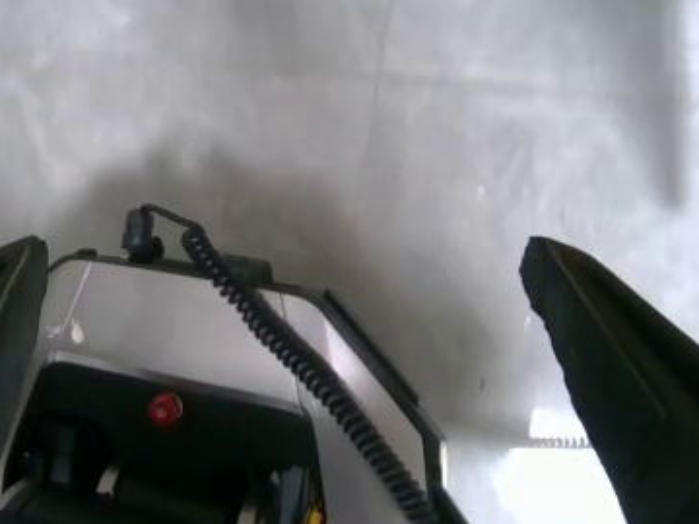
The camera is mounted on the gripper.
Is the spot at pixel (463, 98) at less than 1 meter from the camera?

yes

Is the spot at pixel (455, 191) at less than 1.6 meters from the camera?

yes

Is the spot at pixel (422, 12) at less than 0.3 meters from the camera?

no

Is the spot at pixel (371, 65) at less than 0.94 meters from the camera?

yes

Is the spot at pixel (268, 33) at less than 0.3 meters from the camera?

no

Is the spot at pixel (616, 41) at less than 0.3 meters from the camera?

no

